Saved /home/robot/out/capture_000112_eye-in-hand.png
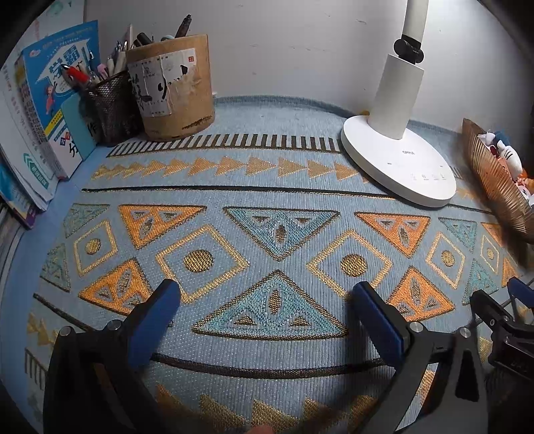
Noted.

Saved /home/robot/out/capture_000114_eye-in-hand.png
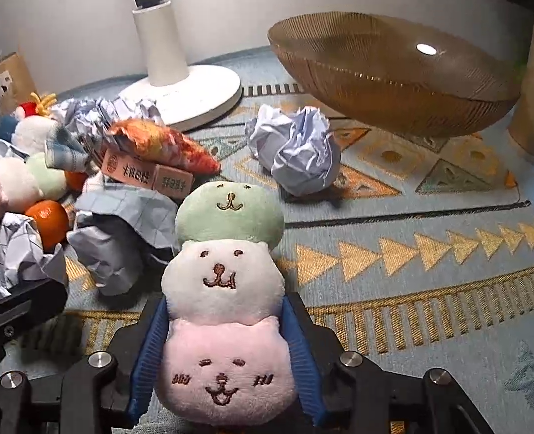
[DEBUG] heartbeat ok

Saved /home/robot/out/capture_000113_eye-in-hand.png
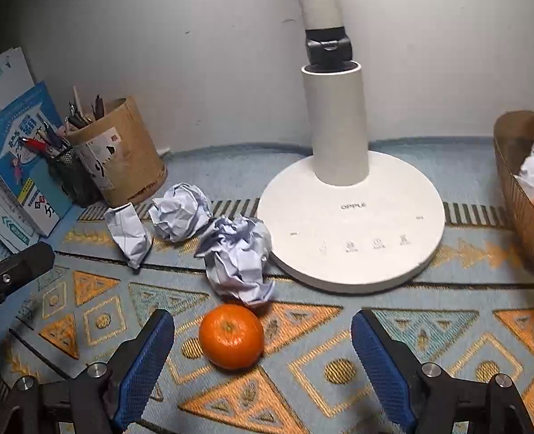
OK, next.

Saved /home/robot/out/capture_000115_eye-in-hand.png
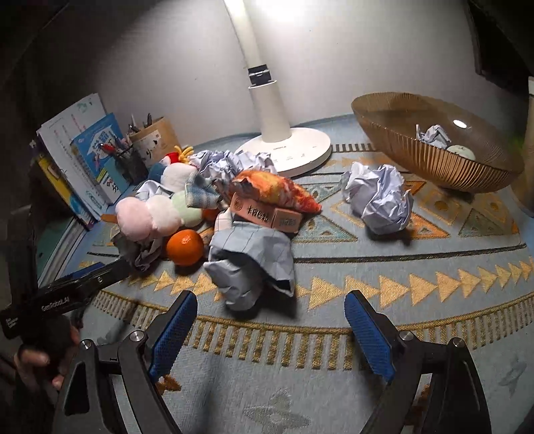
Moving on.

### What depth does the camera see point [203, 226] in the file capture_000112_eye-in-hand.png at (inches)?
5.5 inches.

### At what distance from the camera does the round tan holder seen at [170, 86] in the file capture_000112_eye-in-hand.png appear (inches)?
6.2 inches.

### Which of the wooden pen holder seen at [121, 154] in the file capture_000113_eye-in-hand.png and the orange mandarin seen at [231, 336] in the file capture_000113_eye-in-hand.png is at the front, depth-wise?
The orange mandarin.

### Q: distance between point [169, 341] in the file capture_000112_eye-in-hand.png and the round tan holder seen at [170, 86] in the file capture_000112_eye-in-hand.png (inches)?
8.6 inches.

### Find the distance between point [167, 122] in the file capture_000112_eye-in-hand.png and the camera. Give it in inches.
7.5 inches.

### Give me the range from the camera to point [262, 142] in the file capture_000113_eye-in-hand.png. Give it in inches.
12.7 inches.

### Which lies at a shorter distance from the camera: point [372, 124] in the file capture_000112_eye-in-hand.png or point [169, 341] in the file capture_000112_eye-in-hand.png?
Point [169, 341] in the file capture_000112_eye-in-hand.png.

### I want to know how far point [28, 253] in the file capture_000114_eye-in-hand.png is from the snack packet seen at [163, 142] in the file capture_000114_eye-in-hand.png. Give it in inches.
4.2 inches.

